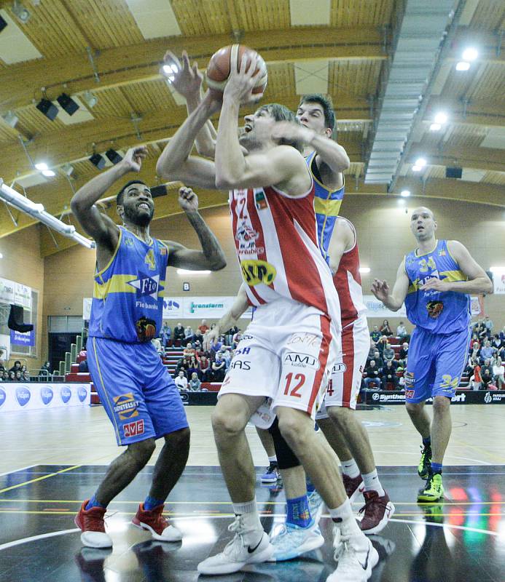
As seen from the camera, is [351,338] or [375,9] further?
[375,9]

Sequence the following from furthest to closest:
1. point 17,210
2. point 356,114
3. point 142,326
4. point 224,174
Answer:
point 17,210 → point 356,114 → point 142,326 → point 224,174

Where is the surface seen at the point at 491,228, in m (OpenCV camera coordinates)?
(11.80, -3.08, 29.30)

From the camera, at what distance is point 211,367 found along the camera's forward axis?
71.7 feet

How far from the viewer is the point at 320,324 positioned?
297cm

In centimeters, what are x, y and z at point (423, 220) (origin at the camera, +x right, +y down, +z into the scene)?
(155, -64, 539)

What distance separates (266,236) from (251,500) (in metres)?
1.37

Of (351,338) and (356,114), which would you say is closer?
(351,338)

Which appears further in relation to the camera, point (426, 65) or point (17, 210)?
point (17, 210)

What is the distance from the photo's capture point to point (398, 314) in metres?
29.4

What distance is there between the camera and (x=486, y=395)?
809 inches

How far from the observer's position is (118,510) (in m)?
4.39

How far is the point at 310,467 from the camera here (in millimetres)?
2750

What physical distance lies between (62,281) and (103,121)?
1282 centimetres

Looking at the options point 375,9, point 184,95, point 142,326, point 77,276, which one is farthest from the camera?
point 77,276

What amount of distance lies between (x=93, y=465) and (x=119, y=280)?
11.6 feet

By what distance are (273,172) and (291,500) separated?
177 cm

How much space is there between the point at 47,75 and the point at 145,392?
15.6 m

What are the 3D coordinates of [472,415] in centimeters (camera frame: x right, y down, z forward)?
(547, 311, 1475)

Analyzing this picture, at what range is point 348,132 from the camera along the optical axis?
24.2 m

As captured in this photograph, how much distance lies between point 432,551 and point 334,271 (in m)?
1.84

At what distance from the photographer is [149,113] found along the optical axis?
21.0 metres

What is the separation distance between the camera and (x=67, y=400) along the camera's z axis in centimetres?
1961
